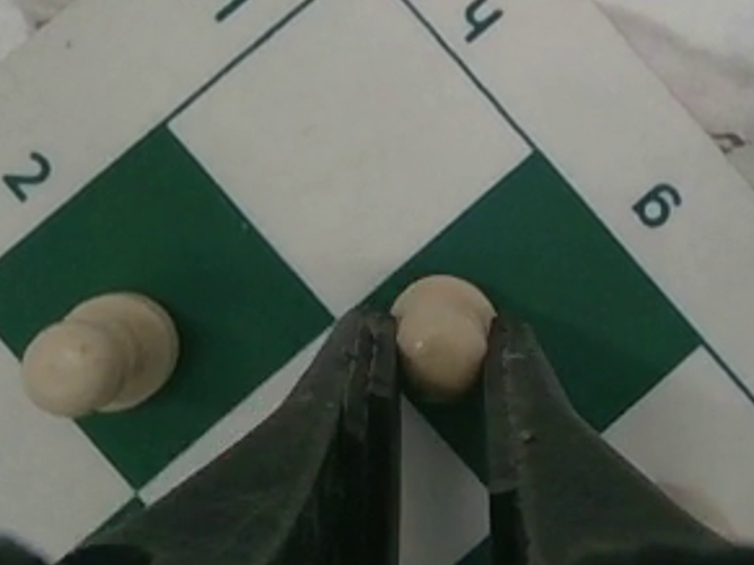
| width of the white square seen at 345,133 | 0.037m. |
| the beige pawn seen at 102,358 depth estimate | 0.132m. |
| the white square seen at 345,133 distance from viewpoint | 0.161m. |
